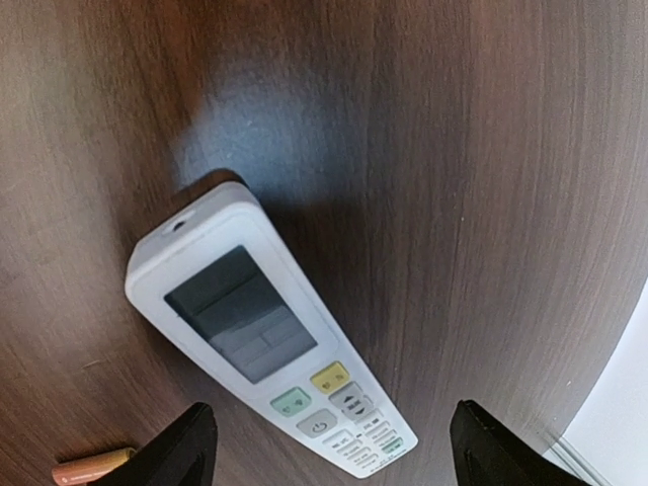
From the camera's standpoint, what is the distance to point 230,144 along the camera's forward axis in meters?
0.079

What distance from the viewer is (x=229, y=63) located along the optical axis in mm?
70

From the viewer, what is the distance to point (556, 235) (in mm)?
152

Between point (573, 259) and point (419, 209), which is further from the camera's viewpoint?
point (573, 259)

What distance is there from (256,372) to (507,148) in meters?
0.114

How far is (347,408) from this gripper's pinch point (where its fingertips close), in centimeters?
1.5

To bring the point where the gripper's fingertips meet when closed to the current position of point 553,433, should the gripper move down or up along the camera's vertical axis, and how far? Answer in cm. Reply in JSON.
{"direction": "down", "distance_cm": 28.1}

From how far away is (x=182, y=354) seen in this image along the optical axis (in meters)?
0.098

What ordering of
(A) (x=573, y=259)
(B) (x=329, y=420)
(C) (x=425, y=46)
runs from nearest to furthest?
(C) (x=425, y=46) < (B) (x=329, y=420) < (A) (x=573, y=259)

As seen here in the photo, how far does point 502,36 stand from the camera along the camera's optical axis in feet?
0.304

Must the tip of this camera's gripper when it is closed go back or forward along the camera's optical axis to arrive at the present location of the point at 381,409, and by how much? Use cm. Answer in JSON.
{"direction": "forward", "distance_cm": 2.4}

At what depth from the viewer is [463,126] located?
0.333 ft

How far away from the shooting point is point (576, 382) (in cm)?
32.8

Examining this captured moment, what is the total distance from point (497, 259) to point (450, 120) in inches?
2.74

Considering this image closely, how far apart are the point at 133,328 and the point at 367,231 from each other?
77 millimetres

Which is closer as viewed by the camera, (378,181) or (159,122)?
(159,122)

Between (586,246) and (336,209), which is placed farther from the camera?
(586,246)

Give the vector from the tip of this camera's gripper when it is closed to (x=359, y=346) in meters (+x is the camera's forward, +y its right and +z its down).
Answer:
(0.033, 0.010, -0.015)

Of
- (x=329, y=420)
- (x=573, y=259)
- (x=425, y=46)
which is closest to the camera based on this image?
(x=425, y=46)

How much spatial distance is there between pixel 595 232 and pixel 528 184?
0.102 m

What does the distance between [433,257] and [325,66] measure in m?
0.076

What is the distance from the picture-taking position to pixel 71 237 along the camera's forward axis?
7.1 centimetres

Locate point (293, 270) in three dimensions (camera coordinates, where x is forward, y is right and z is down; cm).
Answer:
(7.8, -0.8, 0.7)

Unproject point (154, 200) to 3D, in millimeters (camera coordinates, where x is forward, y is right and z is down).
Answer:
(77, -43, -10)

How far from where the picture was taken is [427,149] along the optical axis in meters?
0.100

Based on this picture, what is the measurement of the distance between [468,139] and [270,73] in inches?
2.66

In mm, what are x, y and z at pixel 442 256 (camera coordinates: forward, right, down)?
(122, 42, 6)
